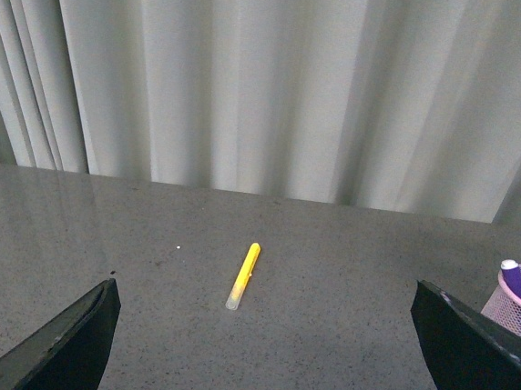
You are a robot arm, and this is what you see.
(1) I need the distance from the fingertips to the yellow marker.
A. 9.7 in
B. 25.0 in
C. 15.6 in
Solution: C. 15.6 in
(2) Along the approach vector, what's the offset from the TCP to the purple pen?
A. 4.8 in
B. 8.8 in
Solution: B. 8.8 in
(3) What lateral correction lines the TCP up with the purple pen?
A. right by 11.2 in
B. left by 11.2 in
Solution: A. right by 11.2 in
